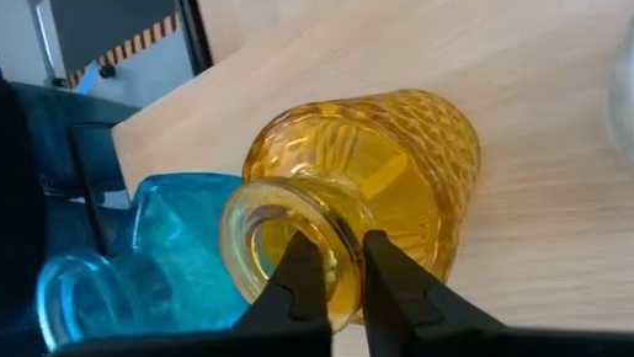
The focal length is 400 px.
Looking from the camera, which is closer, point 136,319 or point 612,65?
point 136,319

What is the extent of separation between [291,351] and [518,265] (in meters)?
0.17

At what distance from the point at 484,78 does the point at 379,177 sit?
0.09 m

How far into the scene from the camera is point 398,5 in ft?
0.64

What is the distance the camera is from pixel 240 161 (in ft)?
0.82

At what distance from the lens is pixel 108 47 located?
1.71 metres

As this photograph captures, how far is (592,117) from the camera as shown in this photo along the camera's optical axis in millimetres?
164

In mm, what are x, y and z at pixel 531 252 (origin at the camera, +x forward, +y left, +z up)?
(178, -94, -33)

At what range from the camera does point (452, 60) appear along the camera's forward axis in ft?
0.61

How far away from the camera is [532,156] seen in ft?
0.57

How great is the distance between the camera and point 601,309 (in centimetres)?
16.7

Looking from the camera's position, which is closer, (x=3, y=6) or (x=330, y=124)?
(x=330, y=124)

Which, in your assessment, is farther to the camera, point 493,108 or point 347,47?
point 347,47

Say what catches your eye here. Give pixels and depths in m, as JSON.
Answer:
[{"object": "amber vase", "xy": [399, 168], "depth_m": 0.120}]

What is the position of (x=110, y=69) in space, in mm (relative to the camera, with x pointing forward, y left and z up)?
(1728, 909, 478)

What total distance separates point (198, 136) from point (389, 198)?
7.10 inches

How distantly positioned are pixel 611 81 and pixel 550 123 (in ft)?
0.08

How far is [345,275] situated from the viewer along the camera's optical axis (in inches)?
4.02
